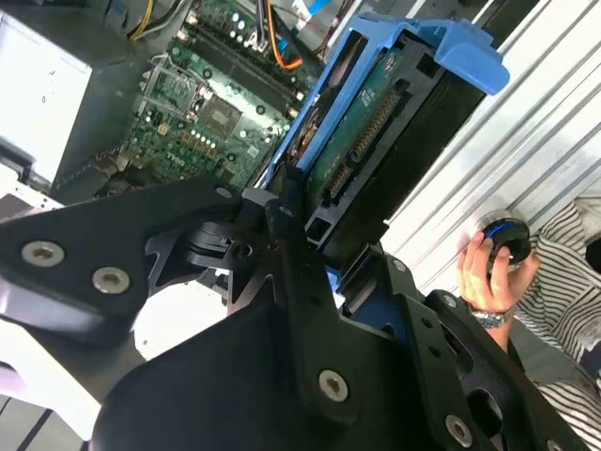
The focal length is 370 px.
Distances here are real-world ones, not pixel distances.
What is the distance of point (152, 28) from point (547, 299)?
0.86 meters

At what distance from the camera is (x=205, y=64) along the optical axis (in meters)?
0.44

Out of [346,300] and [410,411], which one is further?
[346,300]

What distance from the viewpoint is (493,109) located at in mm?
455

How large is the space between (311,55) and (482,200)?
1.024 feet

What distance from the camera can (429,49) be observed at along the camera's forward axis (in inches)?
4.27

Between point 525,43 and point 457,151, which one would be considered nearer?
point 525,43

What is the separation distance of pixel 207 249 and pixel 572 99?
51.1 cm

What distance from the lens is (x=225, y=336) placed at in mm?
71

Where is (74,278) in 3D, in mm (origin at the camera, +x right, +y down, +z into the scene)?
(-39, 9, 64)

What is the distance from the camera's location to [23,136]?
1.144ft

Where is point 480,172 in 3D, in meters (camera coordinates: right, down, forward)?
(0.242, -0.068, 0.495)

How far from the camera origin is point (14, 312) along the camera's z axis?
0.06 metres

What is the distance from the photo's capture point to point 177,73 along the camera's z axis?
43.4 cm

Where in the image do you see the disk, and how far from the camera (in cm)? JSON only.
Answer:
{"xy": [376, 123], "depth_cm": 11.6}

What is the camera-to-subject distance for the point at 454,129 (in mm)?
113

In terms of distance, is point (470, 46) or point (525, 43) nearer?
point (470, 46)

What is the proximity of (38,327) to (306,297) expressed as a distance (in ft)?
0.16
